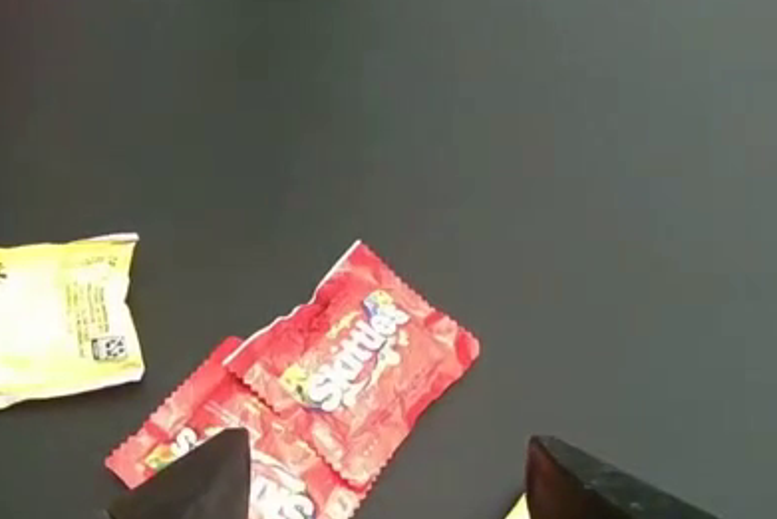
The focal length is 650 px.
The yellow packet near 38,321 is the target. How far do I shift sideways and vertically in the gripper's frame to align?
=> 12.5 cm left; 2.1 cm down
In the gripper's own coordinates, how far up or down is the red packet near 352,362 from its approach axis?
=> 4.0 cm down
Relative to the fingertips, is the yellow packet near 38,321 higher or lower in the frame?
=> higher
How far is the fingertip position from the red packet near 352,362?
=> 14.6 cm
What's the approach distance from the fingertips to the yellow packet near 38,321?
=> 13.6 cm
